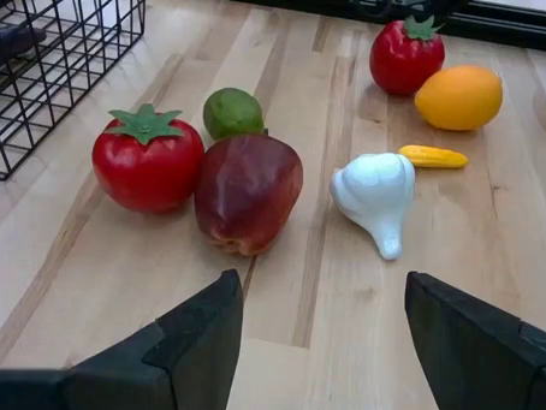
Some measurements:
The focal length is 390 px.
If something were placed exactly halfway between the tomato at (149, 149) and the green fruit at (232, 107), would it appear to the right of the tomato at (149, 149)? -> Yes.
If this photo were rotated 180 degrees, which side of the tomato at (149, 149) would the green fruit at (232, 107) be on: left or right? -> Left.
